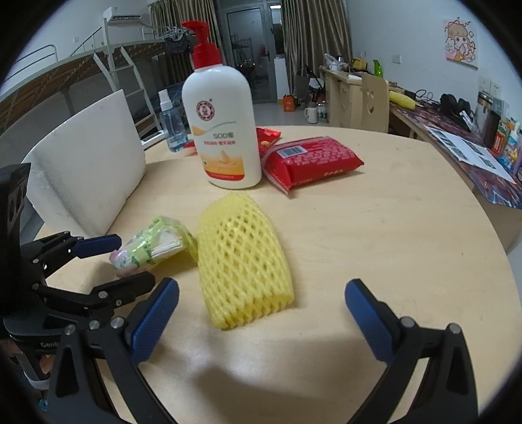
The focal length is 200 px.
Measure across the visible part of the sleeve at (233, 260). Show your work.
Actual size ≈ 6.3 cm
Edges: (199, 274), (279, 242)
Size in pixels = √((279 − 199)² + (274 − 242)²) = 86 px
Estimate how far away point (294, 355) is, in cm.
11.4
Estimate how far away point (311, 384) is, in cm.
9.8
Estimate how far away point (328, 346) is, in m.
0.115
